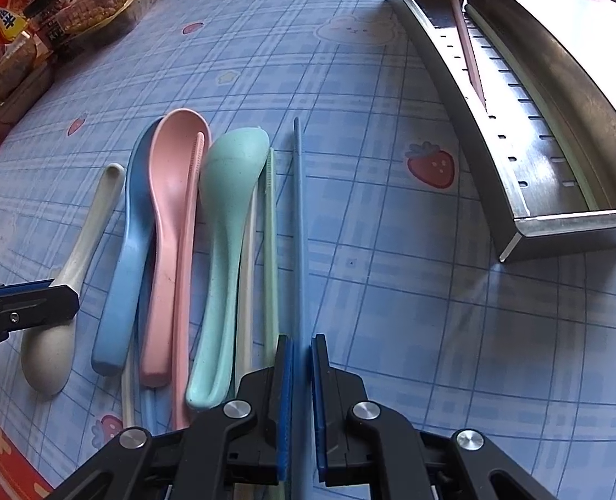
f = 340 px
- excess range of point (169, 44) relative to the blue chopstick located at (299, 277): 14.9 cm
- camera depth of point (425, 9): 23.1 cm
- shallower of point (512, 418) and point (298, 91): Point (512, 418)
- the tray located at (577, 222) range from camera: 9.0 cm
- point (462, 123) depth (from camera): 14.2 cm
- point (406, 288) depth: 13.5 cm
